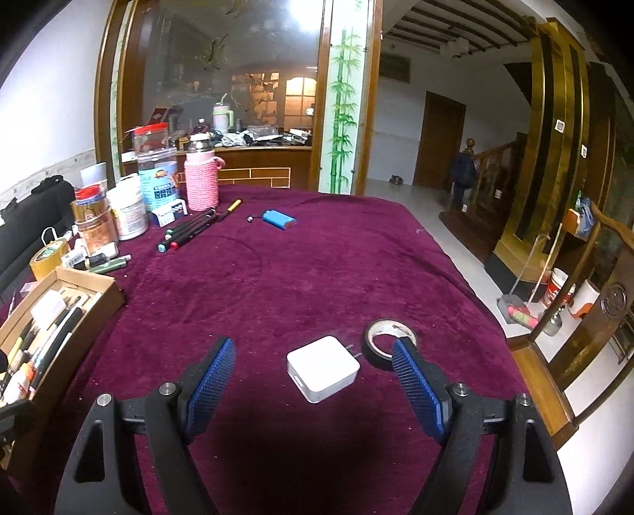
| more distant of the pink-sleeved bottle / point <276, 189> | point <276, 189> |
| white charger cube in view | yes |
| point <359, 335> camera depth (centimeters) | 25.5 |
| true distance point <374, 88> to point <194, 340> (centimeters) | 127.2 |
